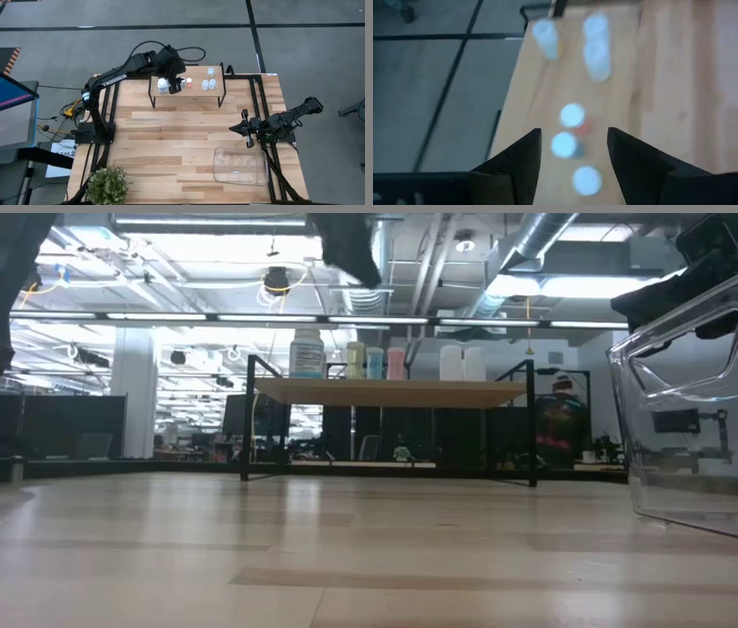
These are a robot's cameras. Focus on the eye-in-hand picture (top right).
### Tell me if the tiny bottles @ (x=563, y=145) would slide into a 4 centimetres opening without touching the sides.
Yep

